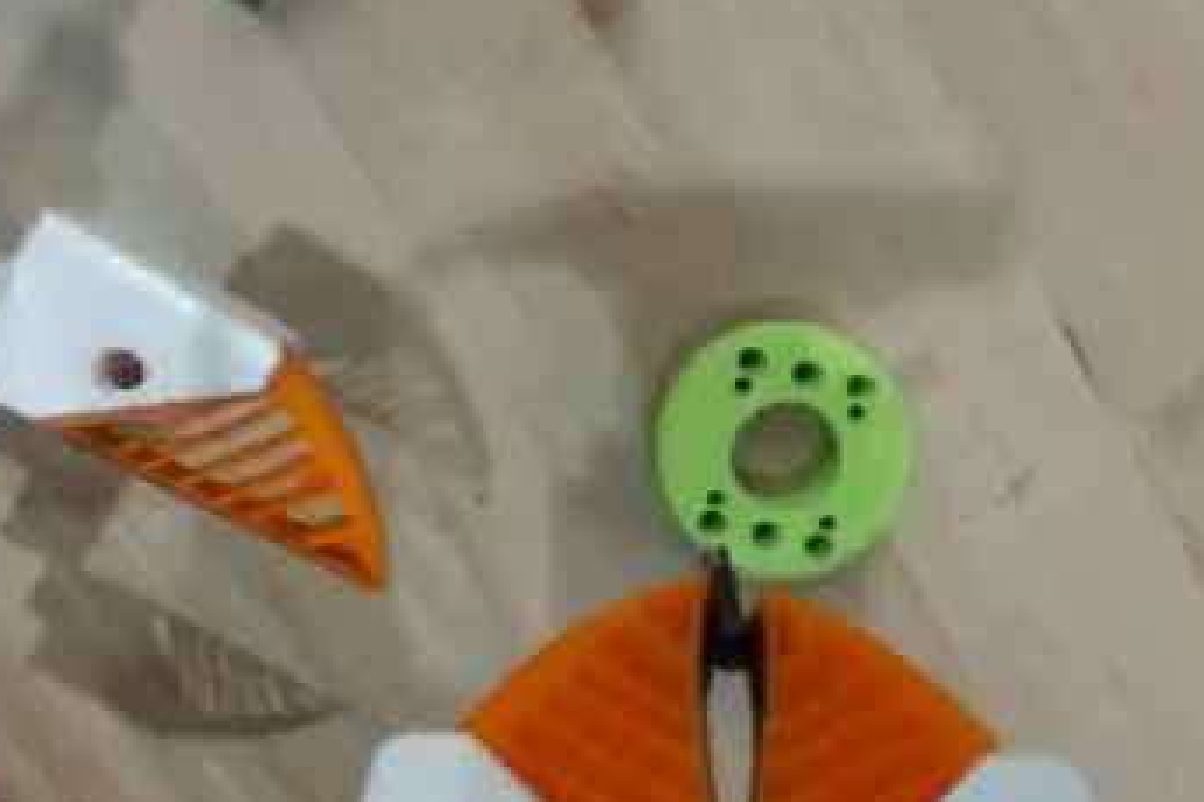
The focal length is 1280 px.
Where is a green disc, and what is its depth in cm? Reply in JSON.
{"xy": [782, 453], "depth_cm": 45.4}
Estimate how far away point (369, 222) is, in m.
0.429
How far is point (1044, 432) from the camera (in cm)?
46.5
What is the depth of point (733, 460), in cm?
45.4
